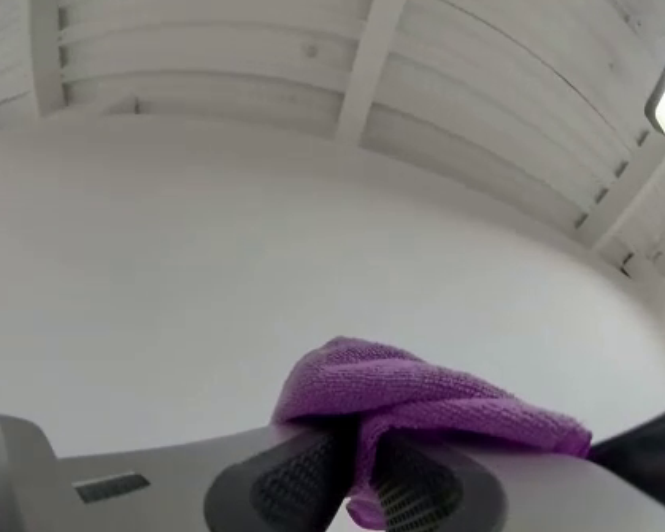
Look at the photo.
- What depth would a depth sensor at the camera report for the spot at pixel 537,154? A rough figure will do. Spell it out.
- nine hundred sixty-four millimetres
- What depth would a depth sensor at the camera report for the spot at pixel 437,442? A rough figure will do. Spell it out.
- sixty-seven millimetres
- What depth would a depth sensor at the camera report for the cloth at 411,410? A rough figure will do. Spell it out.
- seventy-six millimetres
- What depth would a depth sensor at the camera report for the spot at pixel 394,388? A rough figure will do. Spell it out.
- eighty millimetres
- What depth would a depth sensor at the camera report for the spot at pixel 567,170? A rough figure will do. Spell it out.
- nine hundred seventy-two millimetres
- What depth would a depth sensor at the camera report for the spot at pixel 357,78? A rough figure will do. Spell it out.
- eight hundred fifty-one millimetres
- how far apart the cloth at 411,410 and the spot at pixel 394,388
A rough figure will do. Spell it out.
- eleven millimetres
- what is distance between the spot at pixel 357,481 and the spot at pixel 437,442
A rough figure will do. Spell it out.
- fifty millimetres
